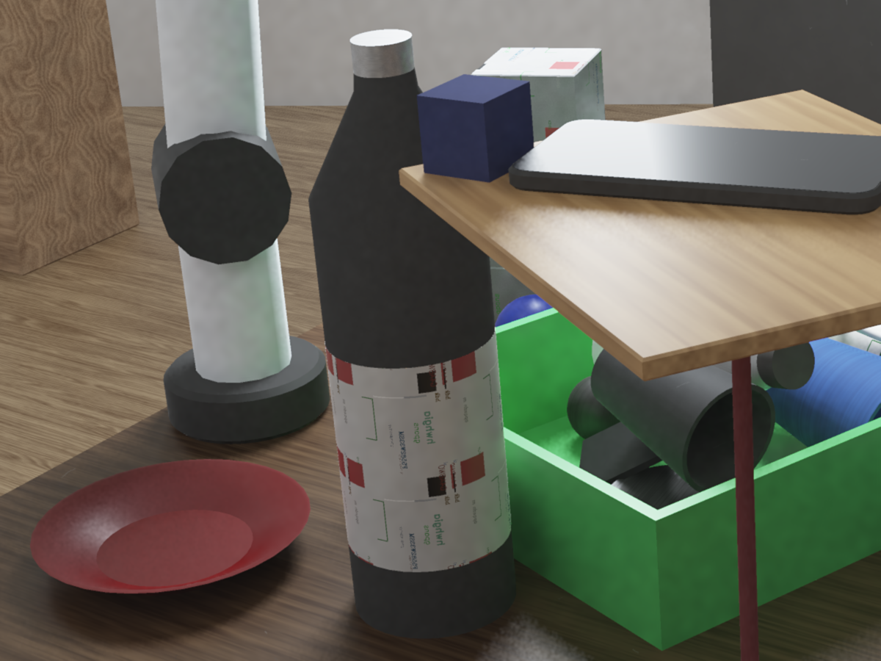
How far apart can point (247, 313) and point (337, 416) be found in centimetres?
26.3

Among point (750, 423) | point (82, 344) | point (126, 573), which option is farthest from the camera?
point (82, 344)

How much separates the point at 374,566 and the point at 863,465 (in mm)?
266

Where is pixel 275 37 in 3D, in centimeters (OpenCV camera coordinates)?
(-35.9, -63.8, 434.0)

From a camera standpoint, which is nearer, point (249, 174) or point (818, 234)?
point (818, 234)

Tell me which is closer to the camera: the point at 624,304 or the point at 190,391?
the point at 624,304

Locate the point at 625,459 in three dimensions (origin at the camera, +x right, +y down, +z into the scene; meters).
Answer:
(0.104, 0.072, 1.120)

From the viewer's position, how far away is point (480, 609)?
41.23 inches

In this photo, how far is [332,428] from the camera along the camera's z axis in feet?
4.249

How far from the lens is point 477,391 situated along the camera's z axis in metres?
1.007

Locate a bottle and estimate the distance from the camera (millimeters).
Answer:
[409,371], 986 millimeters

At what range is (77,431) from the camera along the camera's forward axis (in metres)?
2.894

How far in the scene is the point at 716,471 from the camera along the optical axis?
108.5 centimetres

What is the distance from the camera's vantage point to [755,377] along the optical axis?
109.4 centimetres

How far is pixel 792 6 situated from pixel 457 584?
1493mm

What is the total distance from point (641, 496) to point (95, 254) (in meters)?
2.623

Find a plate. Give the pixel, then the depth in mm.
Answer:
(170, 526), 1178 mm

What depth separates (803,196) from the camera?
71.8cm

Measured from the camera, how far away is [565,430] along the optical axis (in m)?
1.257
